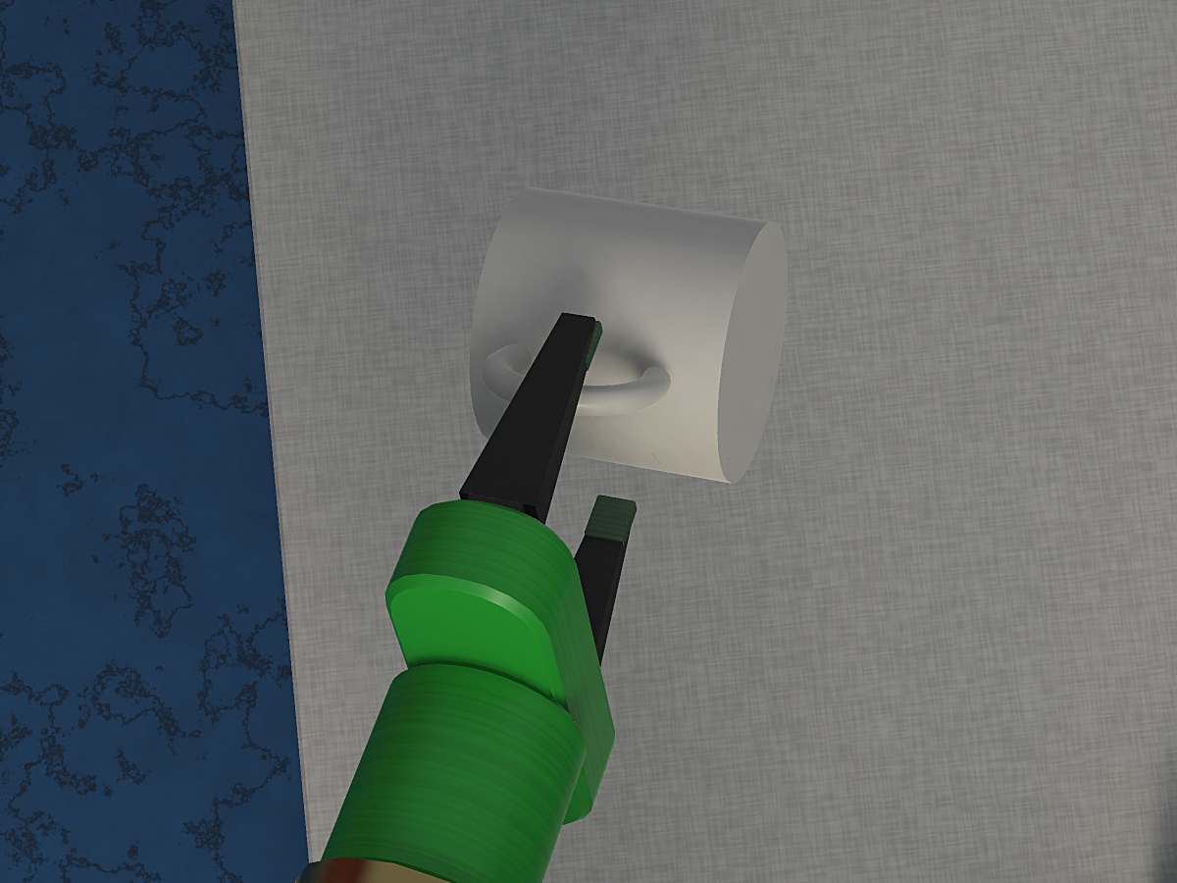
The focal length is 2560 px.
Operator: Can you estimate how far the mug located at (x=657, y=321) is from pixel (x=387, y=251)? (Unit: inches)
Robot: 16.0in or so.
Operator: Can you estimate how far pixel (x=1103, y=223) is from pixel (x=458, y=669)? (Unit: inches)
Robot: 22.2in or so.
Operator: Can you estimate how far pixel (x=700, y=432) is from pixel (x=574, y=474)? (Unit: inches)
Robot: 14.4in or so.
